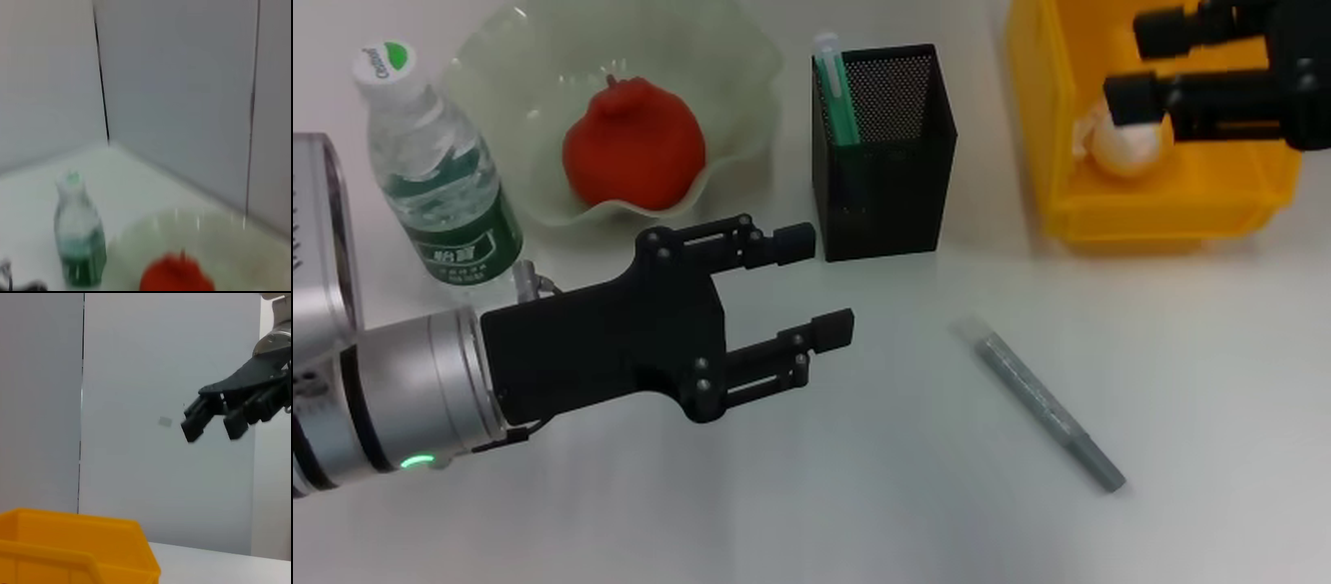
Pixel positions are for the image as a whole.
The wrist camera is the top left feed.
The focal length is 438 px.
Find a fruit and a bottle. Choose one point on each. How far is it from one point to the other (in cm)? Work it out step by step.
Fruit: at (178, 288), depth: about 49.5 cm
Bottle: at (77, 239), depth: about 50.8 cm
Offset in the image plane: about 12.6 cm
Depth offset = 50.8 - 49.5 = 1.3 cm
Straight-line distance = sqrt(offset in the image plane^2 + depth offset^2) = sqrt(12.6^2 + 1.3^2) = 12.7 cm
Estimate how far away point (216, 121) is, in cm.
67.1
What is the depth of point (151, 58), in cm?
75.8
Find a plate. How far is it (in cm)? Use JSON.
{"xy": [239, 247], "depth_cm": 57.8}
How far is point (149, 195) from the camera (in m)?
0.774
